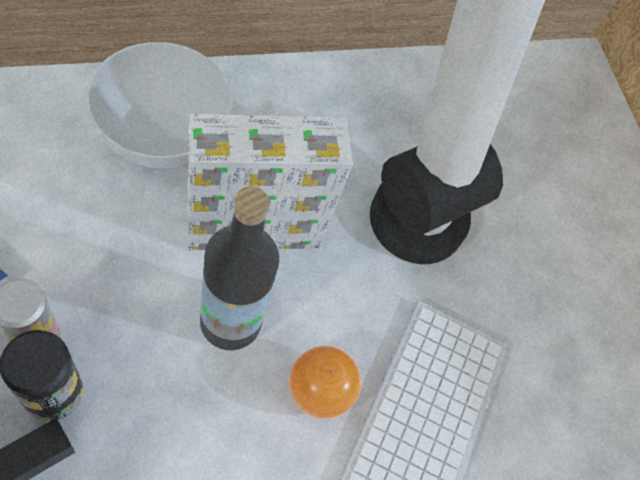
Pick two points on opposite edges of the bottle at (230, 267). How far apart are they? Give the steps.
Physical size ≈ 7.1 cm
Edge pixels: (204, 265), (276, 271)
Apparent size = sqrt((276 - 204)^2 + (271 - 265)^2) = 72 px
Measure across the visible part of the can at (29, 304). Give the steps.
Physical size ≈ 5.0 cm
Edge pixels: (29, 280), (31, 330)
Apparent size = sqrt((31 - 29)^2 + (330 - 280)^2) = 50 px
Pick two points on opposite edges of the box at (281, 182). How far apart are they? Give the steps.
Physical size ≈ 17.2 cm
Edge pixels: (188, 182), (345, 182)
Apparent size = 345 - 188 = 157 px
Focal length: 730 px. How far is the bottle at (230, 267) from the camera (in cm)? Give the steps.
Distance = focal length * physical size / apparent size = 730 * 7.1 / 72 = 72.0 cm
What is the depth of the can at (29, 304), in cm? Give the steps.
Distance = focal length * physical size / apparent size = 730 * 5.0 / 50 = 73.0 cm
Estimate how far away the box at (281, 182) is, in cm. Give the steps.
Distance = focal length * physical size / apparent size = 730 * 17.2 / 157 = 80.0 cm
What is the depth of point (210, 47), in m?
1.92
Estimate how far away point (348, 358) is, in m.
0.83
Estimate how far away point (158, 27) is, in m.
1.92
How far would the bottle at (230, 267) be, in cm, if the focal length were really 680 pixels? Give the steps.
Distance = focal length * physical size / apparent size = 680 * 7.1 / 72 = 67.1 cm
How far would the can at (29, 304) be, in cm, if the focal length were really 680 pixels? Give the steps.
Distance = focal length * physical size / apparent size = 680 * 5.0 / 50 = 68.0 cm
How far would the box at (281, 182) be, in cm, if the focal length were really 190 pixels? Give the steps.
Distance = focal length * physical size / apparent size = 190 * 17.2 / 157 = 20.8 cm
